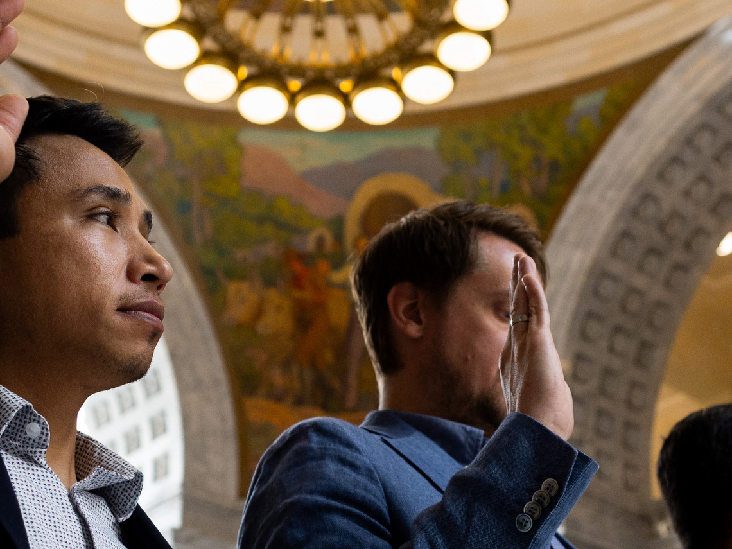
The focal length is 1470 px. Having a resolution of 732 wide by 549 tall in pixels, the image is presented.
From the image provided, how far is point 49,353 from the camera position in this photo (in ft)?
5.40

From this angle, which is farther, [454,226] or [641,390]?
[641,390]

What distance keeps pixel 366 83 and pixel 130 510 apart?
322 inches

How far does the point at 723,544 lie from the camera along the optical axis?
2.55 metres

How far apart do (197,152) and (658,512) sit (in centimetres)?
508

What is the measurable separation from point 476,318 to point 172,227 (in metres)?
10.8

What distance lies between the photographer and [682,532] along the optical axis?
2651mm

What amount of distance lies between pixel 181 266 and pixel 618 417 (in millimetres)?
3937

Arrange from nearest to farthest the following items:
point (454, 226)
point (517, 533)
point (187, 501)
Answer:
point (517, 533) → point (454, 226) → point (187, 501)

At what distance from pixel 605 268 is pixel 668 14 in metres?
2.25

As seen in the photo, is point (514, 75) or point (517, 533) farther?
point (514, 75)

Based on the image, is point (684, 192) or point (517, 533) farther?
point (684, 192)

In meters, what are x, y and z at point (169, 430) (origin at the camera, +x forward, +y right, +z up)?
(12.53, -1.64, -1.32)

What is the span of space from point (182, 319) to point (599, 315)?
11.6 ft

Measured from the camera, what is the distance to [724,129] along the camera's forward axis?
12105 millimetres

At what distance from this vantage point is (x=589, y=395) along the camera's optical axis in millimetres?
12246

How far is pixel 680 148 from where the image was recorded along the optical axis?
39.6 feet

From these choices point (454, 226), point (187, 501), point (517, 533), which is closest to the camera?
point (517, 533)

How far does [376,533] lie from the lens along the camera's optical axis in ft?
5.88

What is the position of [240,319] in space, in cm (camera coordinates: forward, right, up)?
(1284, -107, -39)

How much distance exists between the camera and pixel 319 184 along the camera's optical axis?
13359 mm

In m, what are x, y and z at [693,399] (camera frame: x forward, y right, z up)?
(17.96, 4.06, -1.55)

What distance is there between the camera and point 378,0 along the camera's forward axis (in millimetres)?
10768
